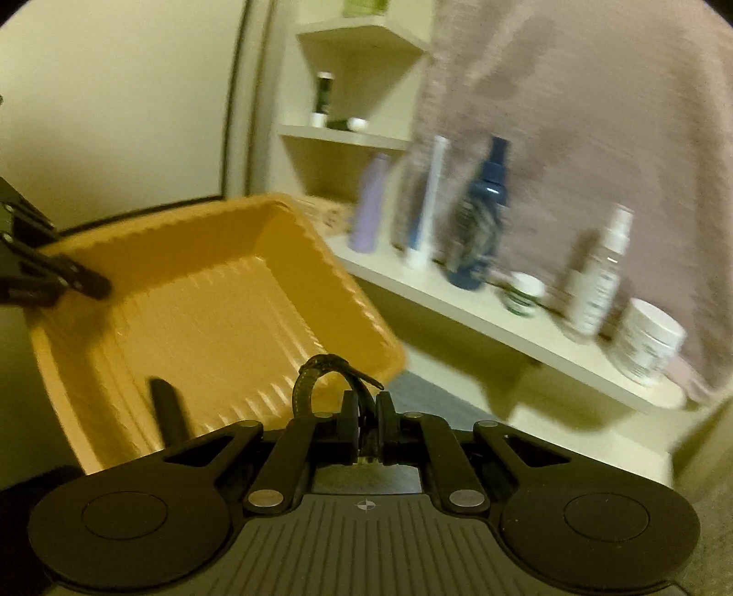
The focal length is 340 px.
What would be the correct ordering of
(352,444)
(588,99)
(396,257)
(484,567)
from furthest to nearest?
(396,257), (588,99), (352,444), (484,567)

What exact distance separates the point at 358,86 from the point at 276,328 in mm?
318

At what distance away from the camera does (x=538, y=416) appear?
32.7 cm

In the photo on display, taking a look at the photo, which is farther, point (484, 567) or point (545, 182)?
point (545, 182)

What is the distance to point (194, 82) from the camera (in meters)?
0.371

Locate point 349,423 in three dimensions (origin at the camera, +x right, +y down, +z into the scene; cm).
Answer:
(-0.4, 3.0, 9.7)

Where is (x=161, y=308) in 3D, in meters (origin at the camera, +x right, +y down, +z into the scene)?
(-0.168, -0.008, 0.251)

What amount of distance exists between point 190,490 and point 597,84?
38.4 cm

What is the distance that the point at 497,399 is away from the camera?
34.0 centimetres

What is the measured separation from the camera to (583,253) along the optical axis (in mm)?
279

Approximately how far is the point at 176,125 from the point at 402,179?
33.8 cm

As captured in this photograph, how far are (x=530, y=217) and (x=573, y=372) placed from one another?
154 millimetres

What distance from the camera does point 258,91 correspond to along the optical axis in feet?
1.463

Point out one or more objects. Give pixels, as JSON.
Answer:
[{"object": "dark looped watch strap", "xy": [319, 371]}]

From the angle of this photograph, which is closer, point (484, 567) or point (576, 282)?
point (484, 567)

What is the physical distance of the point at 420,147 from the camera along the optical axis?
0.338 m

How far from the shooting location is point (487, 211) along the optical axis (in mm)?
289

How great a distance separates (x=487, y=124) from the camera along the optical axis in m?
0.288
